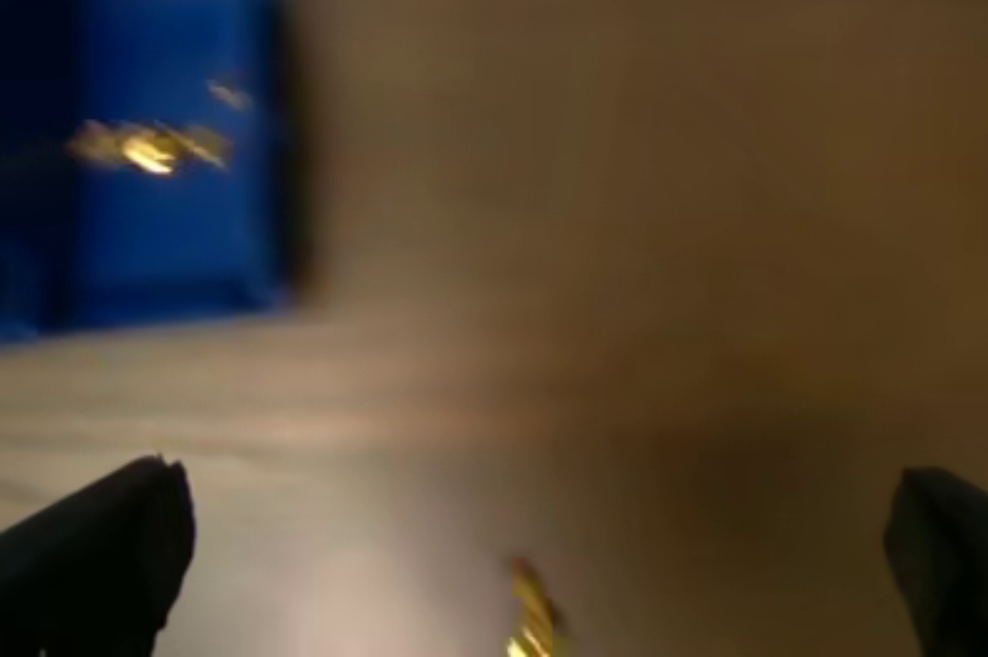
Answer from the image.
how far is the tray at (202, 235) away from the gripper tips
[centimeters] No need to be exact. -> Approximately 28 centimetres
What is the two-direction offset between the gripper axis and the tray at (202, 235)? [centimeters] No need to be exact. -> Left: 15 centimetres; down: 9 centimetres
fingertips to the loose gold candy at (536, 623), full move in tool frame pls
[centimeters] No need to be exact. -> Left: 1 centimetre; down: 22 centimetres; forward: 13 centimetres
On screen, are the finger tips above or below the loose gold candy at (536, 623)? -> Above
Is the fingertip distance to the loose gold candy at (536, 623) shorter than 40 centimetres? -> Yes
